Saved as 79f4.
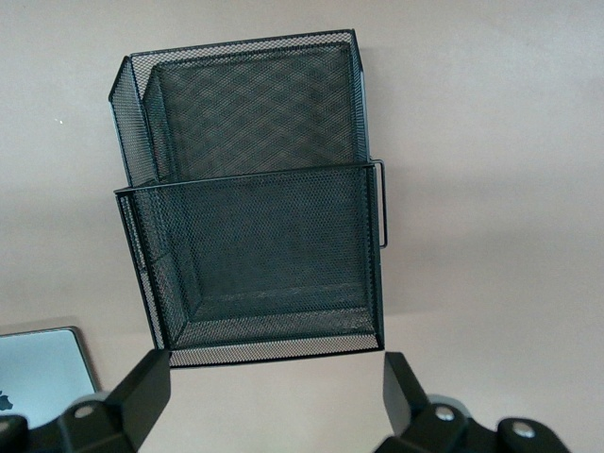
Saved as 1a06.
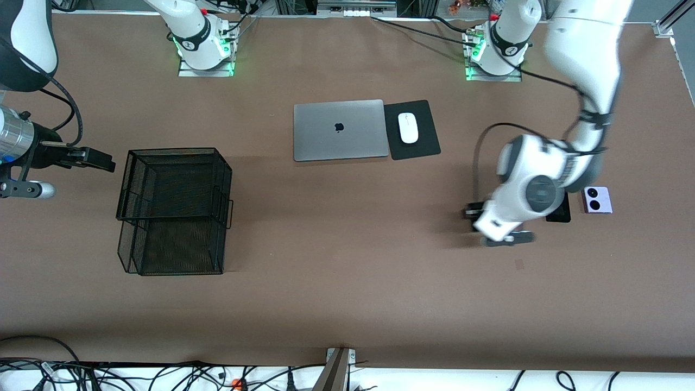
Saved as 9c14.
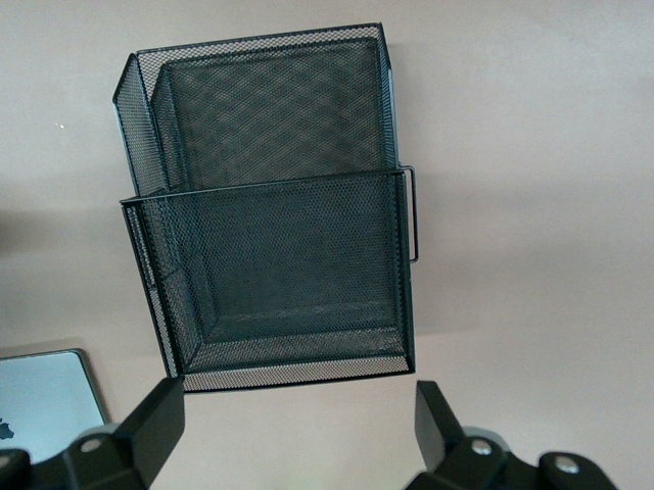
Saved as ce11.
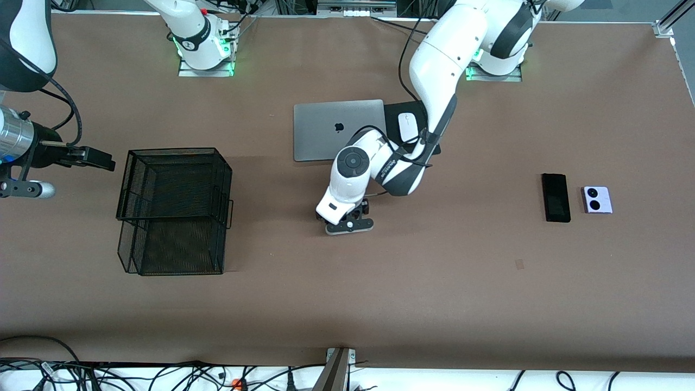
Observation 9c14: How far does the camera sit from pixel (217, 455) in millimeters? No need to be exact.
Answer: approx. 611 mm
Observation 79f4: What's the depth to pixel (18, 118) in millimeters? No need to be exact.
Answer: approx. 474 mm
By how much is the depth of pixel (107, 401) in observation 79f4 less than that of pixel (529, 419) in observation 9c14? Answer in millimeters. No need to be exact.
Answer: 473 mm
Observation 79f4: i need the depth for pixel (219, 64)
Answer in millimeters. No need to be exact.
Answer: approx. 451 mm
